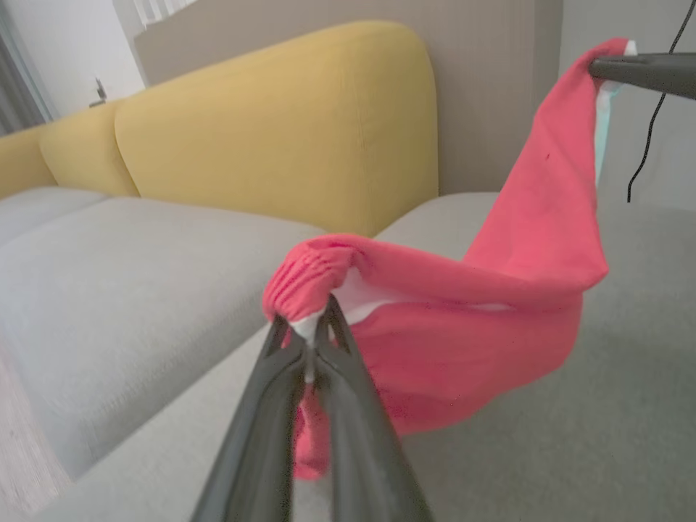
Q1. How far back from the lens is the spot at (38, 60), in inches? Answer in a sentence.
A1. From where the picture was taken, the spot at (38, 60) is about 82.8 inches away.

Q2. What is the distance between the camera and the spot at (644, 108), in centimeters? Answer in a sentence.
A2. In this image, the depth of the spot at (644, 108) is roughly 85.7 centimeters.

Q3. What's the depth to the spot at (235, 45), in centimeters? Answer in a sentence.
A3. The spot at (235, 45) appears at a camera distance of 111.7 centimeters.

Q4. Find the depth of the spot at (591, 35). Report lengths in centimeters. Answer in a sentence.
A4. Looking through the camera, the spot at (591, 35) is about 84.3 centimeters away.

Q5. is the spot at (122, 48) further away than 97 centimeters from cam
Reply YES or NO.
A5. YES

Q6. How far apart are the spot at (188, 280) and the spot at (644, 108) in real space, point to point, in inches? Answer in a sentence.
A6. Between the spot at (188, 280) and the spot at (644, 108), the distance is 41.3 inches.

